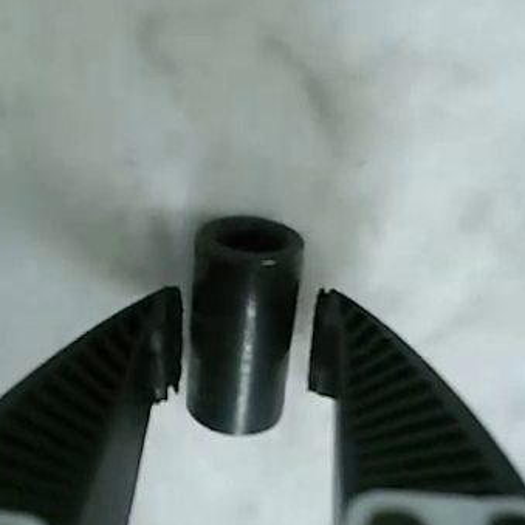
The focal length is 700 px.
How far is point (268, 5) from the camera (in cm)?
11.4
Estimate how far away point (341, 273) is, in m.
0.137
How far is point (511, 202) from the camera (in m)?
0.126
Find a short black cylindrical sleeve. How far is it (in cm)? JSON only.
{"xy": [245, 285], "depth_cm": 12.5}
